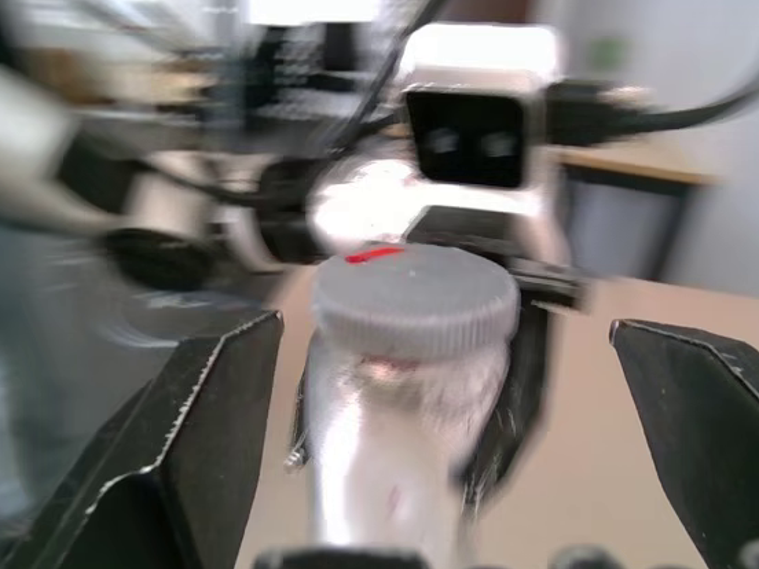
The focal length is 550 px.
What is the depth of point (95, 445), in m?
0.06
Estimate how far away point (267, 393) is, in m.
0.09
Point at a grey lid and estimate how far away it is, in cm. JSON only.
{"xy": [425, 301], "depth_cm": 10.6}
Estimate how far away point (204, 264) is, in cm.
29.6
